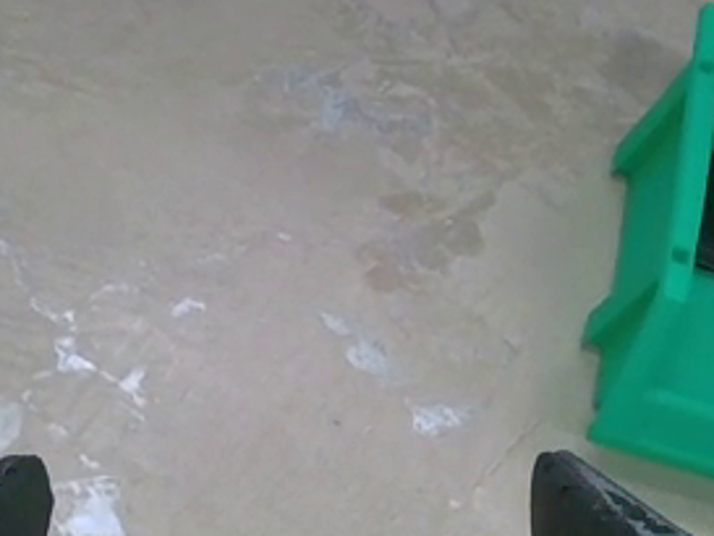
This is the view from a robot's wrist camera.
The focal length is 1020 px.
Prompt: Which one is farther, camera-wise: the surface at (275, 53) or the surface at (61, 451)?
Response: surface at (275, 53)

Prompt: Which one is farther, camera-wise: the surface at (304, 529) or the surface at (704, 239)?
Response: surface at (704, 239)

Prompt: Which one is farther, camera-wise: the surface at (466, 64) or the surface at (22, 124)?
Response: surface at (466, 64)

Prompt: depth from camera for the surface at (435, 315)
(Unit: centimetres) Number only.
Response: 42.1

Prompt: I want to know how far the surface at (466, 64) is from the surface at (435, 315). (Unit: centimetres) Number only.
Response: 13.3

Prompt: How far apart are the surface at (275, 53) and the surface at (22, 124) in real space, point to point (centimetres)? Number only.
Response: 11.6

